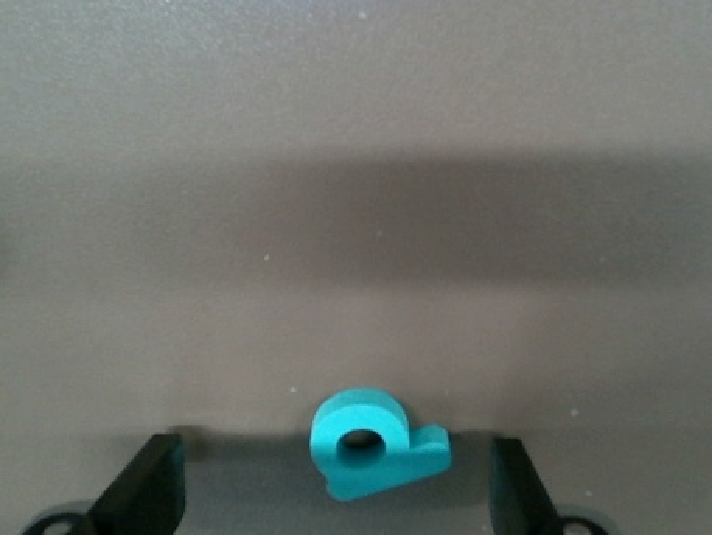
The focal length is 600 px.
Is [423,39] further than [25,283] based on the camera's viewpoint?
No

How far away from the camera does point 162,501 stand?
0.14 m

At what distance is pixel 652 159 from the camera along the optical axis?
13.1cm

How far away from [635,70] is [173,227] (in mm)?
109

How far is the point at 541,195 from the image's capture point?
0.441 ft

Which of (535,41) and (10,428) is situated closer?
(535,41)

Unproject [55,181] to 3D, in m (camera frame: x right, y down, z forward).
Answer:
(-0.069, -0.020, 0.139)

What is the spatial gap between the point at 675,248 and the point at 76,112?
14.0 cm

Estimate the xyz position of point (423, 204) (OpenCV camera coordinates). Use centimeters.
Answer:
(1.6, -1.4, 13.7)

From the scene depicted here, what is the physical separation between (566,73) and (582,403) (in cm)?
8.0

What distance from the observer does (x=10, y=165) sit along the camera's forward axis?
13.9 cm

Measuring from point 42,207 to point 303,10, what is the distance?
0.07m

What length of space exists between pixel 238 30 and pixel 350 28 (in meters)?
0.02

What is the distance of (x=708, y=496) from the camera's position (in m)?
0.15

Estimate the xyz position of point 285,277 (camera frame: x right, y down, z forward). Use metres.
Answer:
(-0.017, 0.002, 0.143)

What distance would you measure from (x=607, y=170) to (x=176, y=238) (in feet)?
0.33

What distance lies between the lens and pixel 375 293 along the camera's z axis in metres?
0.14

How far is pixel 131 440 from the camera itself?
0.16 m

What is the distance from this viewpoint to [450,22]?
0.411 feet

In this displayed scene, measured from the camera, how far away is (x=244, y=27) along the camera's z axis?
128 millimetres
